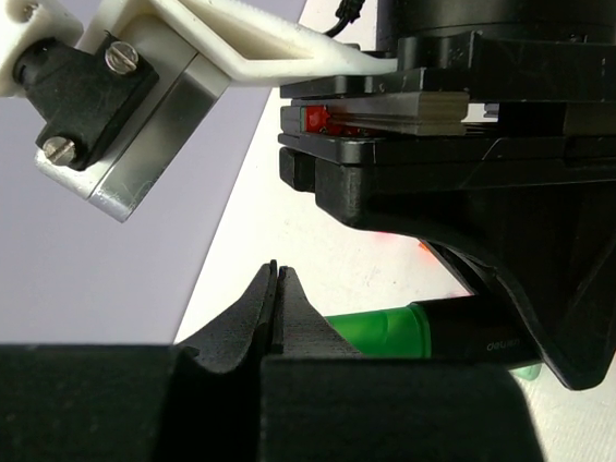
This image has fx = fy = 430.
Looking at this photo, what's the depth of the spot at (594, 59)?
7.8 cm
In terms of depth, which comes first from the camera: the spot at (353, 143) or the spot at (17, 126)?
the spot at (353, 143)
Kindly provide the distance between the spot at (17, 126) and the spot at (110, 202).
51.3 cm
Checking: how far is the spot at (32, 72) from my camera right now?
7.0 cm
How much distance separates the camera from the spot at (565, 111)?
8.8 cm
How far from the camera would you say the spot at (408, 244) is?
53.6 cm
